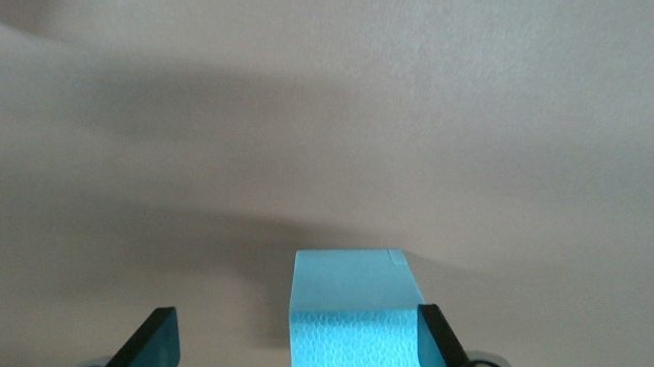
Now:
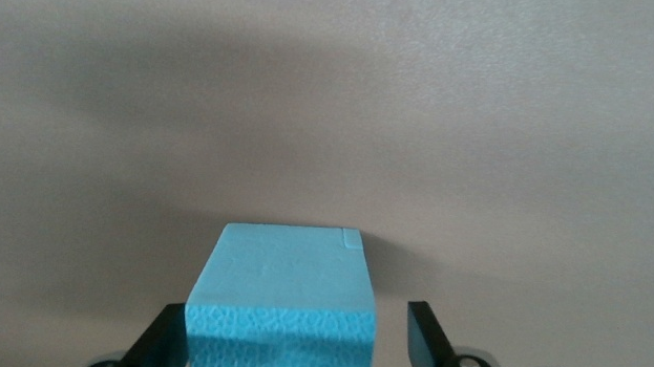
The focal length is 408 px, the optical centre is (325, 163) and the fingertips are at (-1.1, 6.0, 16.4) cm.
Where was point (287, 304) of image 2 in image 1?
[362, 309]
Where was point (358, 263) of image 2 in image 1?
[406, 276]
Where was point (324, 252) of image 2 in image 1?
[379, 268]
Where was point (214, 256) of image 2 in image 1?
[296, 276]
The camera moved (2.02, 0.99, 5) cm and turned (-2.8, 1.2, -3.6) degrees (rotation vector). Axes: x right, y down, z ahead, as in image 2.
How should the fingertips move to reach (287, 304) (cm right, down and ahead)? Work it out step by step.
Match in image 1: (362, 309)
Lens distortion: small
With the camera's turn undone = (362, 309) rotated by (2.8, -1.2, 3.6) degrees = (344, 288)
Parallax in x = 344 - 287 = 57 px
Pixels from centre = 344 - 325 = 19 px
Depth = (focal length × move right - pixels from centre × move ahead) / parallax = (408 × 2.02 - 19 × 5) / 57 = (824.16 - 95) / 57 = 729.16 / 57 = 12.8 cm
Right of the camera = (x - centre x) × depth / focal length = (287 - 325) × 12.8 / 408 = -1.2 cm
Down from the camera = (y - centre y) × depth / focal length = (304 - 163) × 12.8 / 408 = 4.4 cm
Offset = (right, down, depth) - fingertips = (-1.2, 4.4, 12.8) - (-1.1, 6.0, 16.4) = (-0.1, -1.6, -3.6) cm
Between the fingers? no
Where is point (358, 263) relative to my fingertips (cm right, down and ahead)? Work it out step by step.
Match in image 1: (406, 276)
Lens distortion: small
With the camera's turn undone = (406, 276) rotated by (2.8, -1.2, 3.6) degrees = (390, 259)
Parallax in x = 390 - 358 = 32 px
Pixels from centre = 390 - 325 = 65 px
Depth = (focal length × move right - pixels from centre × move ahead) / parallax = (408 × 2.02 - 65 × 5) / 32 = (824.16 - 325) / 32 = 499.16 / 32 = 15.6 cm
Right of the camera = (x - centre x) × depth / focal length = (358 - 325) × 15.6 / 408 = 1.3 cm
Down from the camera = (y - centre y) × depth / focal length = (263 - 163) × 15.6 / 408 = 3.8 cm
Offset = (right, down, depth) - fingertips = (1.3, 3.8, 15.6) - (-1.1, 6.0, 16.4) = (2.4, -2.2, -0.8) cm
Between the fingers? no
